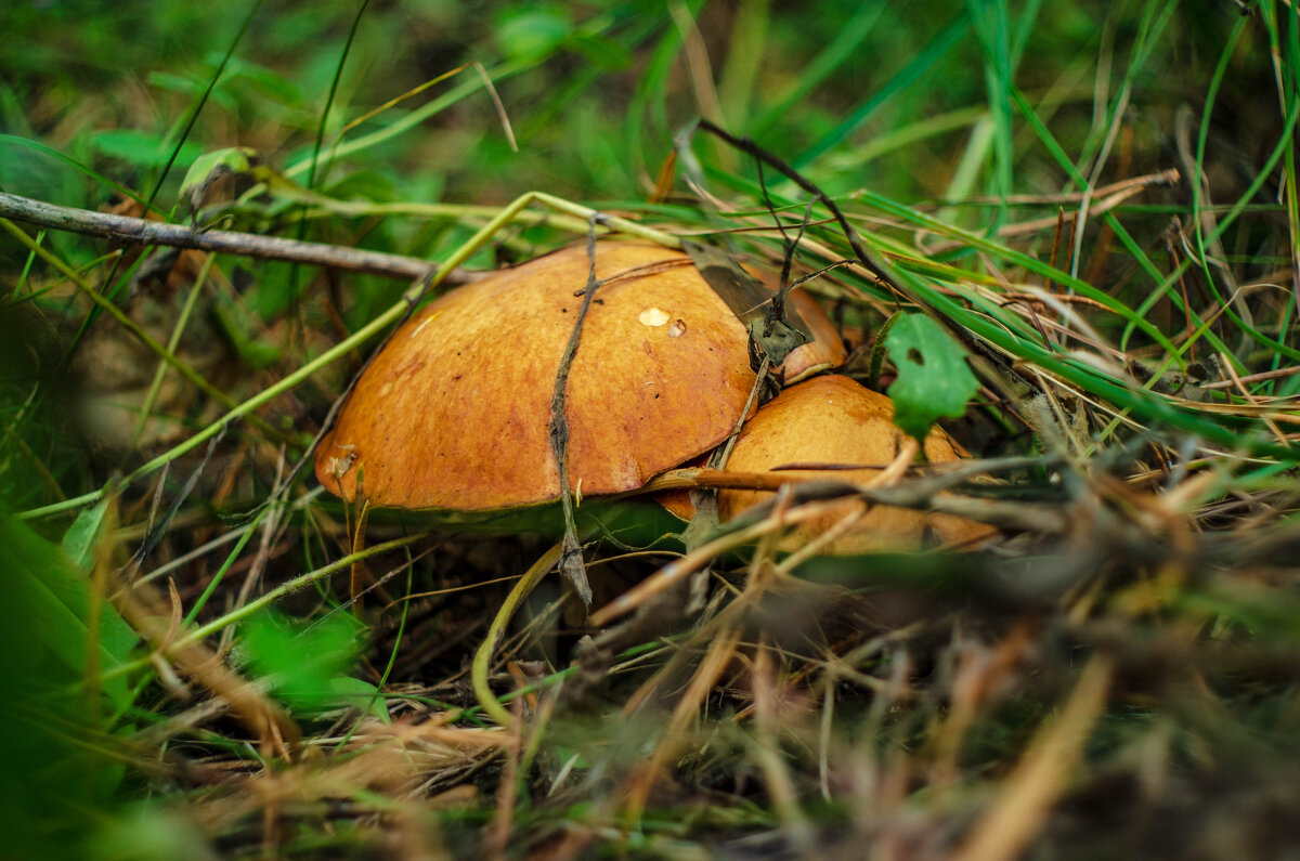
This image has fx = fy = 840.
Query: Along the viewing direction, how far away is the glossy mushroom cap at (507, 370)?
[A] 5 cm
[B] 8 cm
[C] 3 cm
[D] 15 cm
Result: D
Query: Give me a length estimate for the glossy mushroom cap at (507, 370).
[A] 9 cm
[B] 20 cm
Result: A
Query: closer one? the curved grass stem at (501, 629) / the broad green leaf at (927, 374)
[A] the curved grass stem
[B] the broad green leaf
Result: B
